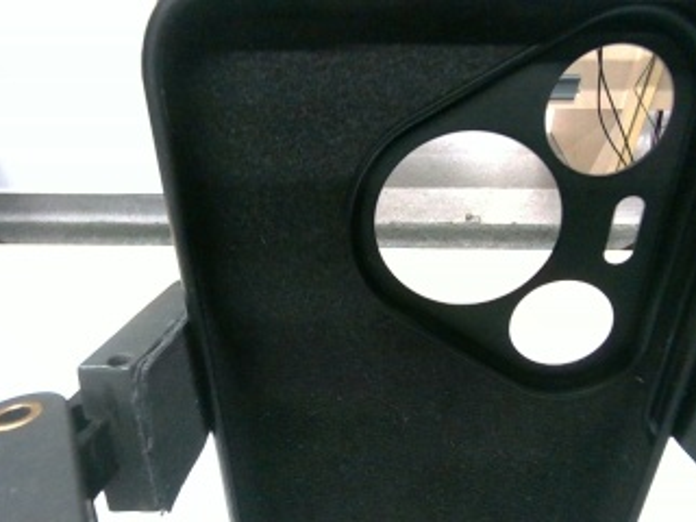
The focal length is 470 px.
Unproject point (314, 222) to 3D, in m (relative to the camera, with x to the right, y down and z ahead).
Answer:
(-0.005, -0.005, 0.066)

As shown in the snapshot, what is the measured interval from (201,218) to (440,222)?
1.400 meters

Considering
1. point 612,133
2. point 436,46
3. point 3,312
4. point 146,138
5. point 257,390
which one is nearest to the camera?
point 436,46

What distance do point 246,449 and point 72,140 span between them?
1.577 meters

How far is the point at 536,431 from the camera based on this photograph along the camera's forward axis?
0.077 meters

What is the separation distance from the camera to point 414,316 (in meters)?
0.070

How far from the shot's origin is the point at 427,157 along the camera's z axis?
1758mm

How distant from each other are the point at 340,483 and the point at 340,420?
0.016m

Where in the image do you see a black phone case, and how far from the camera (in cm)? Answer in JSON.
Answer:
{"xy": [299, 270], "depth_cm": 7.0}

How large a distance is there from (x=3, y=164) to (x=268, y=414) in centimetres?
176.3

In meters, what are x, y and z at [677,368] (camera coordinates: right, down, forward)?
(0.051, 0.017, 0.068)

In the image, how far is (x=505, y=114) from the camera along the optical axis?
0.058 metres

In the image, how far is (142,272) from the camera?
1.155 feet

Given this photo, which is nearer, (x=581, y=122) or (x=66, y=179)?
(x=581, y=122)

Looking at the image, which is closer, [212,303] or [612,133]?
[212,303]

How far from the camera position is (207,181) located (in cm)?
6.5

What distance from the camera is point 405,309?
70mm

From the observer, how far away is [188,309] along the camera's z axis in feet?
0.241
